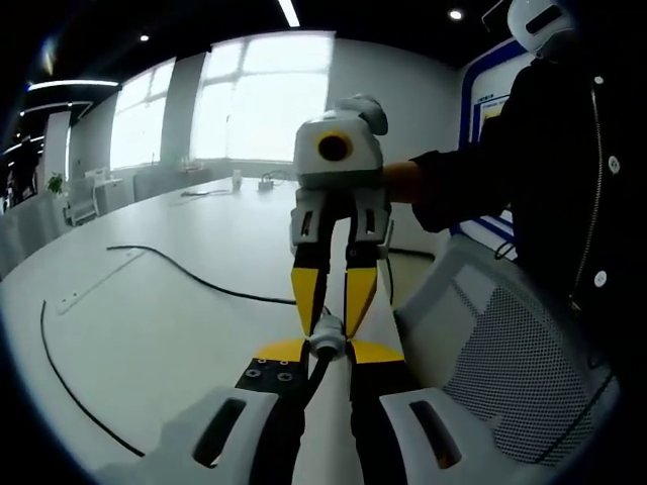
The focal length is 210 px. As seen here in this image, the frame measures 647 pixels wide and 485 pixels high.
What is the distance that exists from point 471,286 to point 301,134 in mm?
264

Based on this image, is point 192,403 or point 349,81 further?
point 349,81

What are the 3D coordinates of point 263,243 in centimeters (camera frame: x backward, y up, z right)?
(-53.7, 0.5, -16.6)

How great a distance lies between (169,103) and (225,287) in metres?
3.43

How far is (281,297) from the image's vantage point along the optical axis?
338 mm

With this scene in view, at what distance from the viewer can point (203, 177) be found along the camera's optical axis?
7.355ft

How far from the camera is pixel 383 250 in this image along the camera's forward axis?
0.512 feet

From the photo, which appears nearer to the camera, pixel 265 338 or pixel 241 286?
pixel 265 338

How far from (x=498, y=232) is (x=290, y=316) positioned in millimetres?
1683

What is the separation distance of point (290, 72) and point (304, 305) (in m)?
2.67

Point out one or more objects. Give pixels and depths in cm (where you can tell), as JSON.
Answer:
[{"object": "gland", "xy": [326, 333], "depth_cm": 11.4}, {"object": "black cable", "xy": [316, 372]}]

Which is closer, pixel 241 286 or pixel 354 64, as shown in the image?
pixel 241 286

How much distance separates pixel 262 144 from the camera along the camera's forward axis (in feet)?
7.23

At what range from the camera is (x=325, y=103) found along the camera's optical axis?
1.95 m

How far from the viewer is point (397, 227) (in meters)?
2.45

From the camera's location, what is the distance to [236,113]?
81.15 inches

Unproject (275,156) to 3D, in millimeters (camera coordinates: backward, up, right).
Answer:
(-2248, 1014, -594)

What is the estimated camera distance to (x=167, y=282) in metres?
0.31
